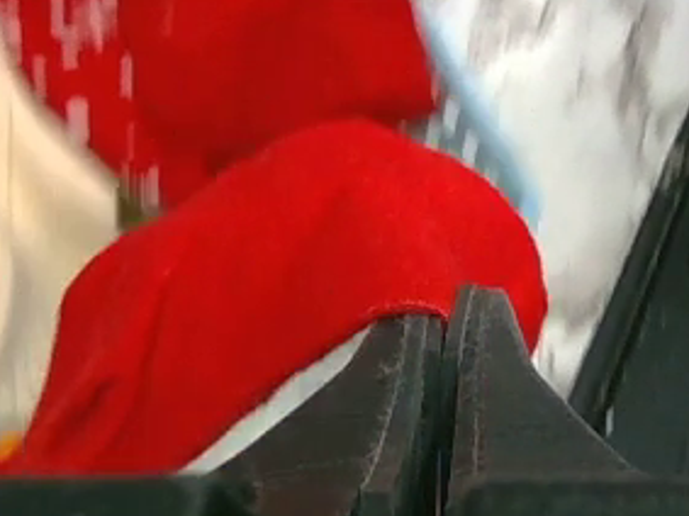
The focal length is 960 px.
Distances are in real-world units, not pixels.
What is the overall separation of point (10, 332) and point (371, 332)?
0.191m

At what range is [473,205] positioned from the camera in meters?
0.167

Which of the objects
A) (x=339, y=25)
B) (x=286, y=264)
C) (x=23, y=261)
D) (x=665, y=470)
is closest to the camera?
(x=286, y=264)

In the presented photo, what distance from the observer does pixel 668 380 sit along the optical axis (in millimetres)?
430

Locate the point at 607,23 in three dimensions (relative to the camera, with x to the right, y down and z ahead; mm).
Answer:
(147, -132, 514)

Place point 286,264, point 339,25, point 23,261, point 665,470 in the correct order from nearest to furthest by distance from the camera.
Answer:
point 286,264
point 23,261
point 339,25
point 665,470

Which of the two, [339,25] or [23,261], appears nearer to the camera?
[23,261]

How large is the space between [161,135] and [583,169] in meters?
0.221

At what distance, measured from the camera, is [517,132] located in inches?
18.13

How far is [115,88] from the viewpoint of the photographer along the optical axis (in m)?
0.340

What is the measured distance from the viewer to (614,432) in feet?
1.350

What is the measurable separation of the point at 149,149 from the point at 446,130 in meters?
0.108

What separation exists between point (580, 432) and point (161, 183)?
0.865 feet

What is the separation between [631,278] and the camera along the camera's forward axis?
448 mm

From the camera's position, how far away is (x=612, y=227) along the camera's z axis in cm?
45.6

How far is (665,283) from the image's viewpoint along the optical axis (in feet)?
1.488

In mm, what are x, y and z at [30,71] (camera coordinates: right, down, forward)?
(-103, -63, 334)

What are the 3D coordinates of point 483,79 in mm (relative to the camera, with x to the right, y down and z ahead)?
(69, -89, 466)

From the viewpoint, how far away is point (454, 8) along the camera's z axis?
47.9cm

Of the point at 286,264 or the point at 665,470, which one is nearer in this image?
the point at 286,264

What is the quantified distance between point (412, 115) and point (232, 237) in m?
0.199

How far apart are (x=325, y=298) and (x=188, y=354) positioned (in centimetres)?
2.7
